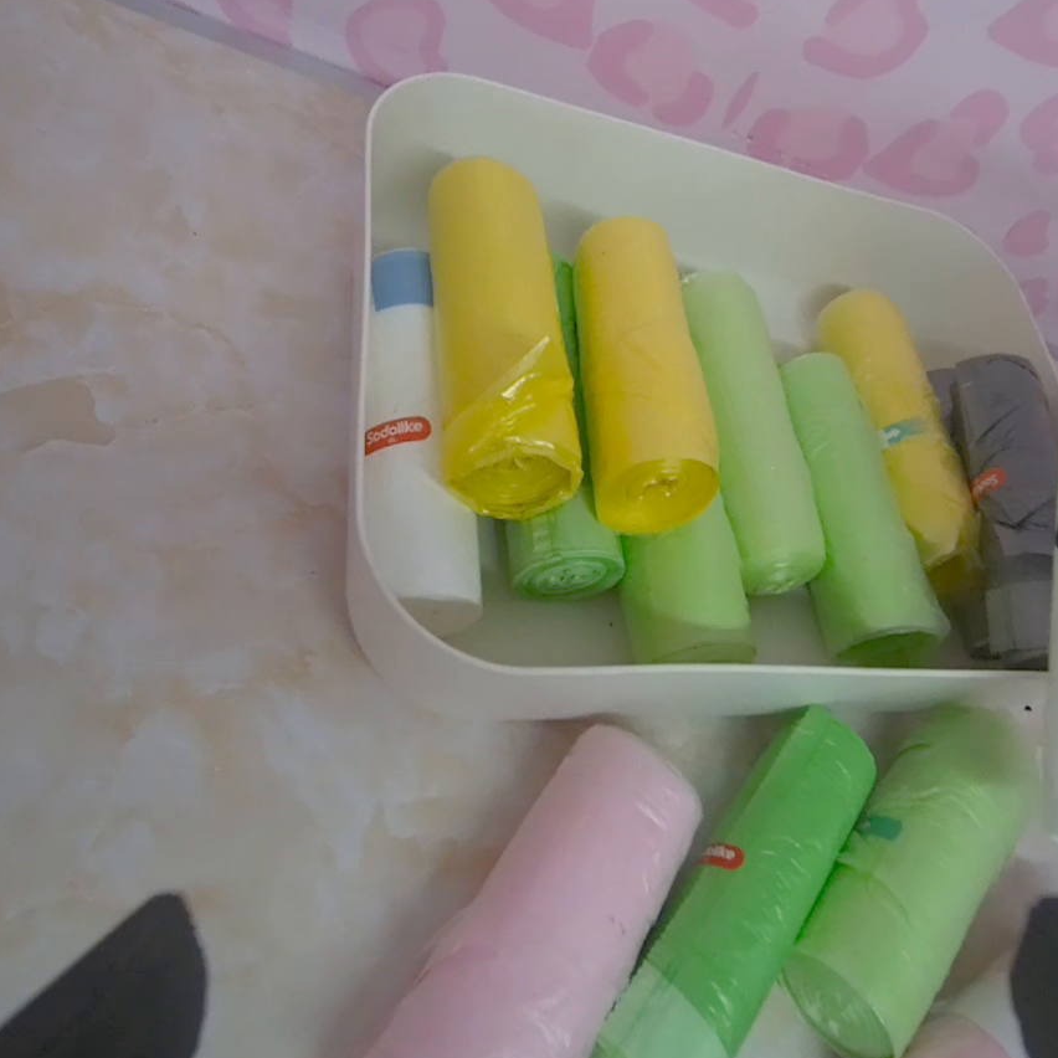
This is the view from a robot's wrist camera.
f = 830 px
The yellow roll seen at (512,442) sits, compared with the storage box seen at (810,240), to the left in the photo.
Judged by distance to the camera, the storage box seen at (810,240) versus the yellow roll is farther.
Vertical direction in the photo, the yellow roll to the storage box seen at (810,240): up.
